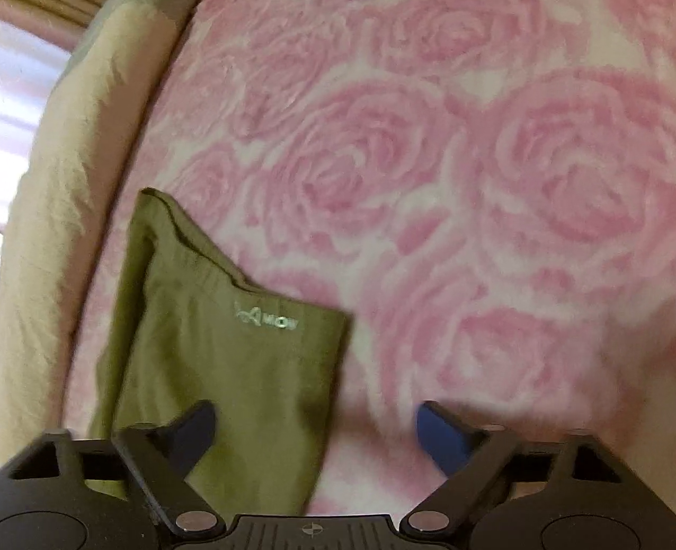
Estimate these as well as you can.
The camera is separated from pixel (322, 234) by 8.5 inches.
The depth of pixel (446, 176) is 7.0 inches.
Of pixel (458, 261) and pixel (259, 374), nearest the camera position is pixel (458, 261).
